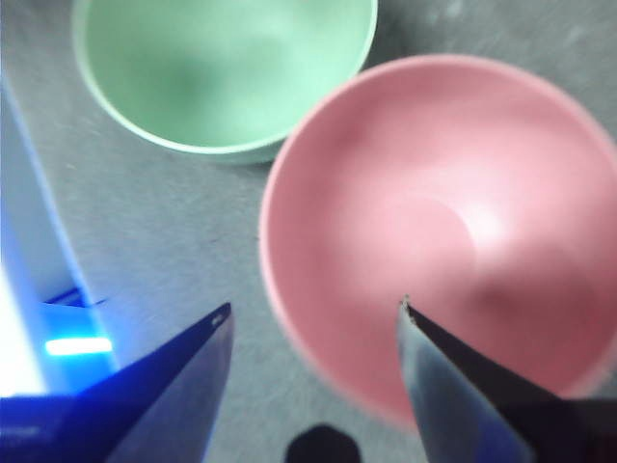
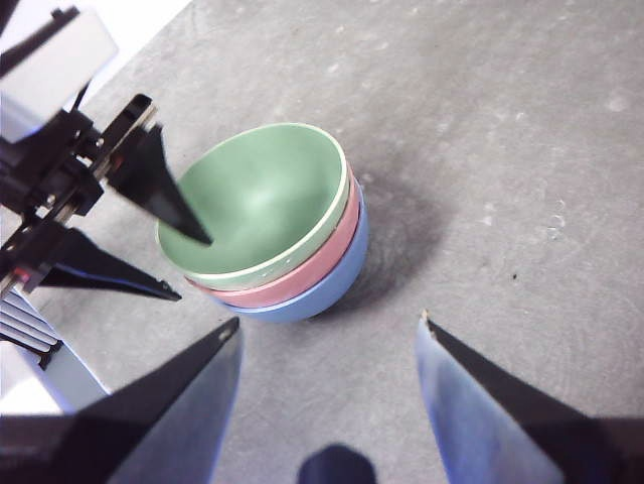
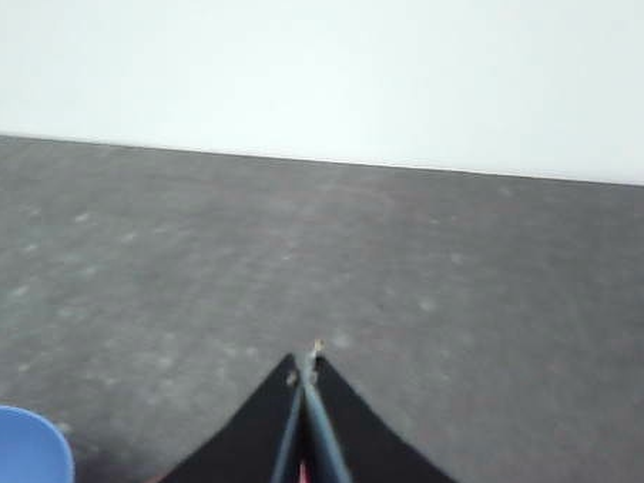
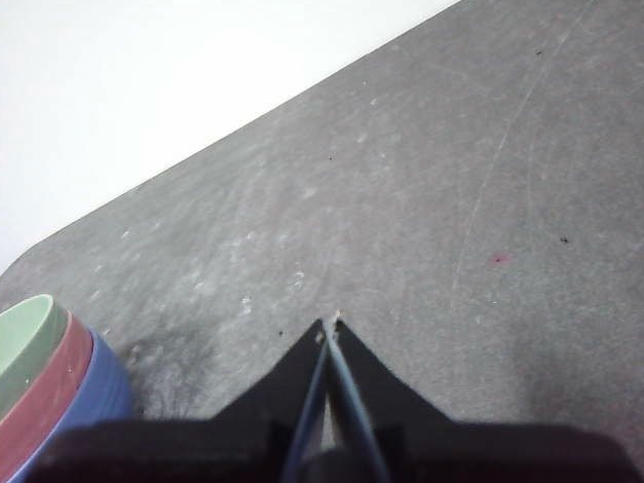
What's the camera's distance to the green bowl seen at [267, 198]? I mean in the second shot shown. 398mm.
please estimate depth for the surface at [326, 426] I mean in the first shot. 248mm.
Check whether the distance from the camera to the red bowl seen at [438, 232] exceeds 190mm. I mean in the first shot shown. Yes.
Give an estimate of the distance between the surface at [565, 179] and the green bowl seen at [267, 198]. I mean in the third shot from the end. 244mm.
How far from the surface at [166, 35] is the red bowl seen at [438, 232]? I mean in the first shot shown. 201mm.
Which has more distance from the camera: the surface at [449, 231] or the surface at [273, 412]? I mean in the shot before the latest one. The surface at [449, 231].
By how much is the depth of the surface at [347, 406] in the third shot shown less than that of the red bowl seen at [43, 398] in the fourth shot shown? 154mm.
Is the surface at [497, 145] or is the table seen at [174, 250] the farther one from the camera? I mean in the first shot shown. The table seen at [174, 250].
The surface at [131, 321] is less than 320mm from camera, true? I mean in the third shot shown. No.
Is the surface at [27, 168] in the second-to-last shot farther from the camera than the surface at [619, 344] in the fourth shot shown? Yes.
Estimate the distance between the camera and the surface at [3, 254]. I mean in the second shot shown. 241mm.
